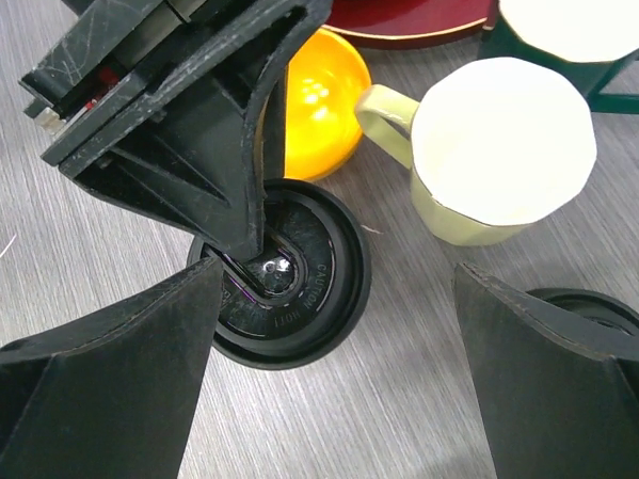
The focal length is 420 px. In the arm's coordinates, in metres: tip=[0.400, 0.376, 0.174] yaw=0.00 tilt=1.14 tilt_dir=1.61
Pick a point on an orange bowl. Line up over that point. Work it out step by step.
Orange bowl: at (328, 78)
Going straight down, the gripper lands at: (342, 282)
Gap right in the image ≈ -0.019 m
Gap up in the image ≈ 0.155 m
Image right, in the arm's axes = (cos(yaw), sin(yaw)) = (cos(0.00), sin(0.00)) = (1.000, 0.000)
Image up, in the arm's axes = (-sin(yaw), cos(yaw)) = (0.000, 1.000)
Move = gap right × image right + gap up × image up = -0.019 × (1.000, 0.000) + 0.155 × (0.000, 1.000) = (-0.019, 0.155) m
Goal = tip + move = (0.400, 0.376) + (-0.019, 0.155) = (0.381, 0.531) m
Distance to move = √((-0.019)² + 0.155²) = 0.156 m
Lined up before moving (within 0.02 m)? 0.156 ≥ 0.02, so no
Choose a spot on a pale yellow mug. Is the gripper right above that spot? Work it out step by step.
Pale yellow mug: at (498, 153)
Going straight down, the gripper lands at: (342, 282)
Gap right in the image ≈ 0.071 m
Gap up in the image ≈ 0.059 m
Image right, in the arm's axes = (cos(yaw), sin(yaw)) = (cos(0.00), sin(0.00)) = (1.000, 0.000)
Image up, in the arm's axes = (-sin(yaw), cos(yaw)) = (0.000, 1.000)
Move = gap right × image right + gap up × image up = 0.071 × (1.000, 0.000) + 0.059 × (0.000, 1.000) = (0.071, 0.059) m
Goal = tip + move = (0.400, 0.376) + (0.071, 0.059) = (0.471, 0.435) m
Distance to move = √(0.071² + 0.059²) = 0.092 m
Lined up (within 0.02 m)? 0.092 ≥ 0.02, so no
